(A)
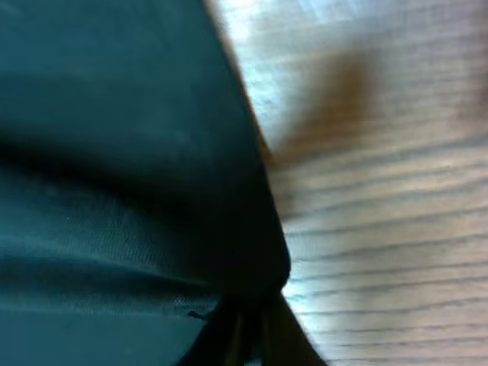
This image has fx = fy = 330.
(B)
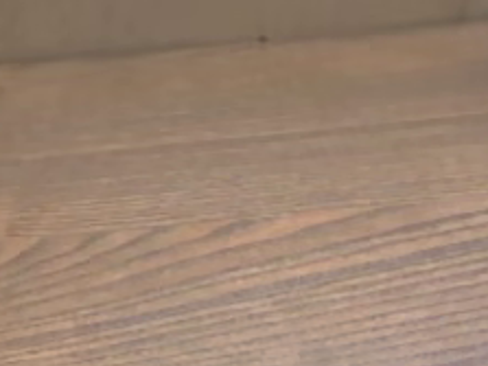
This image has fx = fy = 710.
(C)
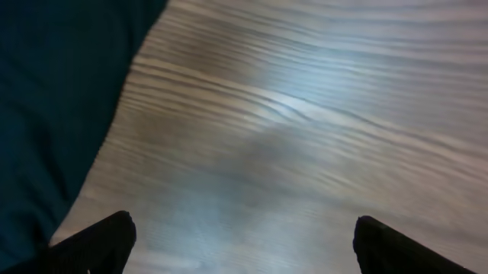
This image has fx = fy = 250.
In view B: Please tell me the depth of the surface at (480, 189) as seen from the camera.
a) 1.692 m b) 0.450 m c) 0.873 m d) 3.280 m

b

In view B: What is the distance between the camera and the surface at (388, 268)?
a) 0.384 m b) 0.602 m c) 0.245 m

a

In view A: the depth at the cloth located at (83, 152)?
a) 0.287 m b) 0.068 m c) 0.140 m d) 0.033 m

c

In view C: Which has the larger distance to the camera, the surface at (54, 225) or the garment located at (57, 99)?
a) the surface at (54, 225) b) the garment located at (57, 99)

a

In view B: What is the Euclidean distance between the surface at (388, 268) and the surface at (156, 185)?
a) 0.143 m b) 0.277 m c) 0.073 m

a

